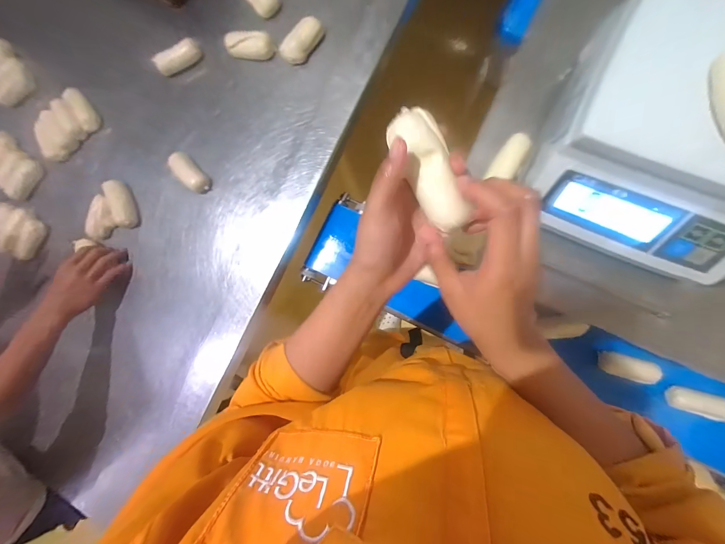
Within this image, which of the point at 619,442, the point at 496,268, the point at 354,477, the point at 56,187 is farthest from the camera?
the point at 56,187

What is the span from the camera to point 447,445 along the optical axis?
20.6cm

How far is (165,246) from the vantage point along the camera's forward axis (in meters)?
0.619

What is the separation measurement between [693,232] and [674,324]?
13.5 cm

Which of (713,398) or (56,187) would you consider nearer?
(713,398)

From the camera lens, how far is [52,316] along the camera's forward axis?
0.574 metres

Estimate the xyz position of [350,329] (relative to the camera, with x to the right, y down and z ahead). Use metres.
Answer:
(-0.012, 0.057, 0.299)

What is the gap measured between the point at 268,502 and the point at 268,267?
1.519 ft

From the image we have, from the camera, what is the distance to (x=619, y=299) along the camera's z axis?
1.360 ft

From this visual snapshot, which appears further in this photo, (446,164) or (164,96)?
(164,96)

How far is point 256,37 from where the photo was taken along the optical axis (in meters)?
0.569

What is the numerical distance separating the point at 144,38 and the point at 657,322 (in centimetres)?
102.7

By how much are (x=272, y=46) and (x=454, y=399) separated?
66.7cm

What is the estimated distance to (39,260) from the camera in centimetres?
71.5

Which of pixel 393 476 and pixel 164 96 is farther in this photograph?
pixel 164 96

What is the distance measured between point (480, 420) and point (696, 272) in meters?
0.360

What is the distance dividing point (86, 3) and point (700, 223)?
1.079 metres

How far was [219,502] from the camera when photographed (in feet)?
0.604

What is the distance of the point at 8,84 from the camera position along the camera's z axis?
0.636 meters

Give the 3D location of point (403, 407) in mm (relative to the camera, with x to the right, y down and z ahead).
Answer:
(31, 105, 235)

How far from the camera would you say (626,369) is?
0.572m

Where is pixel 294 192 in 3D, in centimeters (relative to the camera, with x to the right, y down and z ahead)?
(-12.7, -15.0, 57.1)

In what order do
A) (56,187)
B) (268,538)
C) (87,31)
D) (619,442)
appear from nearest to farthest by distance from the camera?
(268,538) < (619,442) < (87,31) < (56,187)
